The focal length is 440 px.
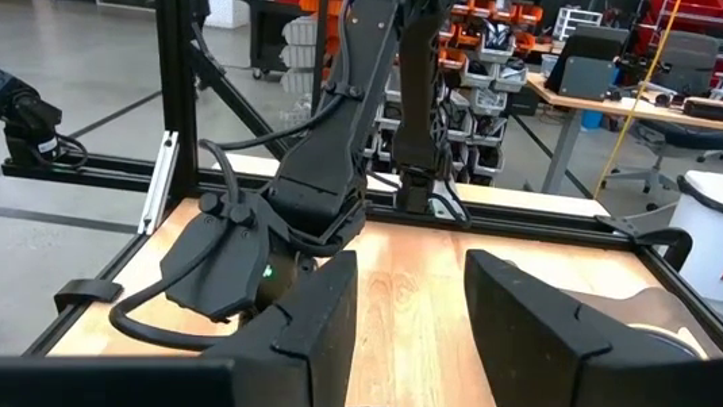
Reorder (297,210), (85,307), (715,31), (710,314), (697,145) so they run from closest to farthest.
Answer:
(297,210) < (85,307) < (710,314) < (697,145) < (715,31)

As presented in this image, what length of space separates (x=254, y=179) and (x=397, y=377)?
0.42m

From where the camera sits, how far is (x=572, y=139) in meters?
2.46

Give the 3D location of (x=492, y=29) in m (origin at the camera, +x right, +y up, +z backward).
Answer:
(0.611, 0.812, -2.002)

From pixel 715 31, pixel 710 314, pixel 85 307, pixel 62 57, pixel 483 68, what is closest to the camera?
pixel 85 307

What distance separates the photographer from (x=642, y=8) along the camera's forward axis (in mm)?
3776

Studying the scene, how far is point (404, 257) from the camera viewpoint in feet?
2.01

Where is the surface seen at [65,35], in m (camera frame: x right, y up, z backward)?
(-3.343, 1.896, -4.887)

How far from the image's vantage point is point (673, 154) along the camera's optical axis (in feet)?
9.43

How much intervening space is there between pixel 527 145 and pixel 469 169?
4.835ft

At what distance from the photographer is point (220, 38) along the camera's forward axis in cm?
485.8

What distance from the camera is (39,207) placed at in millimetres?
2135

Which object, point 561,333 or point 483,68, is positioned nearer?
point 561,333

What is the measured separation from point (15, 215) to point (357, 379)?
228.9 cm

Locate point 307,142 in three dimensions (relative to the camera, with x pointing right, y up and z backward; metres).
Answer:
(-0.042, 0.048, -0.343)

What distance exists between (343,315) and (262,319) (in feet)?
0.06

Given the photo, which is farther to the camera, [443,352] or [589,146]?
[589,146]

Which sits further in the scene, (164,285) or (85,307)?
(85,307)

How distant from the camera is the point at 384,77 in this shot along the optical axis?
0.36 metres

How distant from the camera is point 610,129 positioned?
13.588 feet

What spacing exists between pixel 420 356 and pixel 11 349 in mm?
1539

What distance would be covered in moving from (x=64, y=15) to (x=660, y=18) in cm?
644.2

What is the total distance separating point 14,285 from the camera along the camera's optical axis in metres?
1.66
